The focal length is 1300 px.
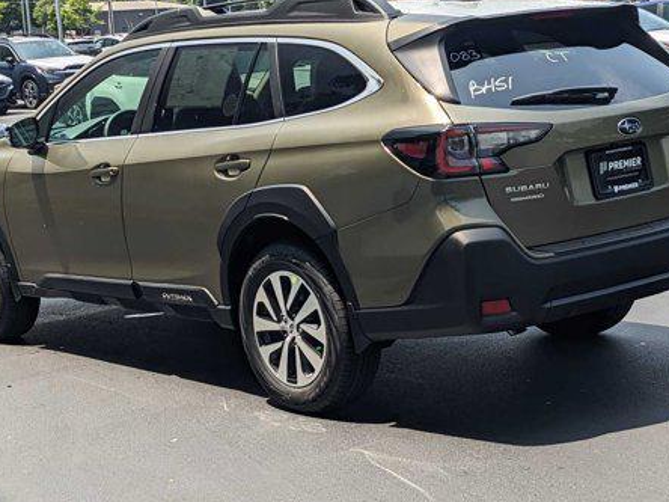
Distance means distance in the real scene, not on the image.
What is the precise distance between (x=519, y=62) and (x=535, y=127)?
372 millimetres

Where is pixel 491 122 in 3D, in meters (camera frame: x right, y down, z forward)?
(0.65, -0.53, 5.33)

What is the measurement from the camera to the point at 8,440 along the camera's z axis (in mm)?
5942

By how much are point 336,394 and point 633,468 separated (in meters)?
1.40

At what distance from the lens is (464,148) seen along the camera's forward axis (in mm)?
5300

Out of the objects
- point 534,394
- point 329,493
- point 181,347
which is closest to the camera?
point 329,493

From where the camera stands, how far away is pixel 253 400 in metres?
6.40

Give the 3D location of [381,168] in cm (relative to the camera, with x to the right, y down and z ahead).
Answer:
(20, -35, 545)

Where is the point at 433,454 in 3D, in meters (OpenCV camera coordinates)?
(0.41, 0.84, 5.43)

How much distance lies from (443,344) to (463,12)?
2.19 meters

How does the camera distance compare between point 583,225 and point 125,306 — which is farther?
point 125,306

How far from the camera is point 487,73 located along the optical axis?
553 cm

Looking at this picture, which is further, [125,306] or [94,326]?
[94,326]

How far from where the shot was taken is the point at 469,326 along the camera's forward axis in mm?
5325

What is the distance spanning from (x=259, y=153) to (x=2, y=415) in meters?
1.82

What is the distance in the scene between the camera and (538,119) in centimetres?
542

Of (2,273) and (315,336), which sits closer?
(315,336)

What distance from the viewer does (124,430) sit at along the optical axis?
237 inches

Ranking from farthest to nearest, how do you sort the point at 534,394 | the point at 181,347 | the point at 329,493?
the point at 181,347 > the point at 534,394 > the point at 329,493

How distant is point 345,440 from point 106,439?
109 centimetres

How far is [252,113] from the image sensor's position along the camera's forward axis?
615cm

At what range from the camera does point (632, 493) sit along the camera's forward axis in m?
4.81

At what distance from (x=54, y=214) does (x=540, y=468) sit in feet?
10.8
